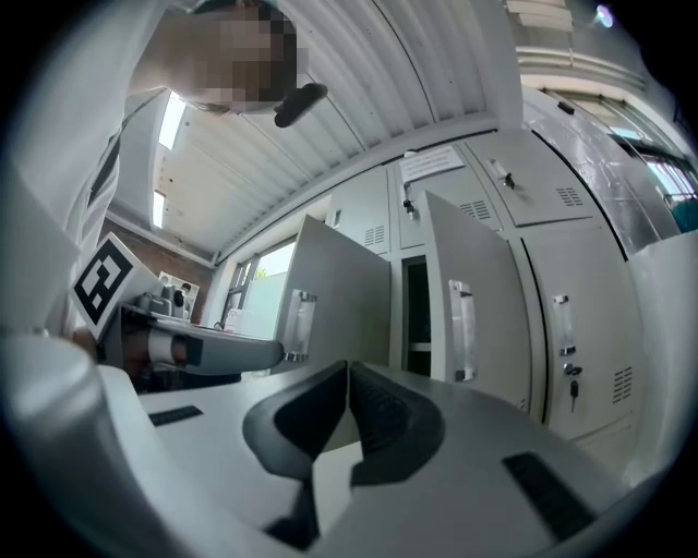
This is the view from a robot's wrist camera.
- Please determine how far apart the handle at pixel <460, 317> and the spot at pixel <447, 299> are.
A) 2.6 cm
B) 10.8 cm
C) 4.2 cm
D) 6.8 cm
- A
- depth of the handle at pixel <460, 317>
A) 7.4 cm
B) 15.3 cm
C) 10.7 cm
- B
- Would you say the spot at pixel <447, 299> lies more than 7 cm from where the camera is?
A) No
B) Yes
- B
